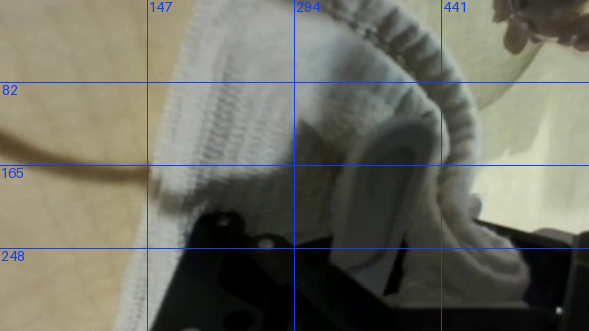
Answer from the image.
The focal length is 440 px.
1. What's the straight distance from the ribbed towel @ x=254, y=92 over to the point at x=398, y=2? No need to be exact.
55mm
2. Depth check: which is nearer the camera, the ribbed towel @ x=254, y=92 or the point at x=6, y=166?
the point at x=6, y=166
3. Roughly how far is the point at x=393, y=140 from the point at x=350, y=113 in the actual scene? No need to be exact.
18mm
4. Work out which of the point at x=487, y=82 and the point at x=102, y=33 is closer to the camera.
the point at x=102, y=33
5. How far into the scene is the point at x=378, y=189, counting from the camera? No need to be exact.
143mm
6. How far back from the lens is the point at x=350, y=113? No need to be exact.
149mm
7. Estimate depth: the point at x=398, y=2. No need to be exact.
141mm
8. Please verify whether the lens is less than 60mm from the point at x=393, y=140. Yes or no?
no
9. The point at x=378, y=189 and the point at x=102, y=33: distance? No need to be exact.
89mm
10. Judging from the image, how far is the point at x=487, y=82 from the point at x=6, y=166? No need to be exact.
170mm
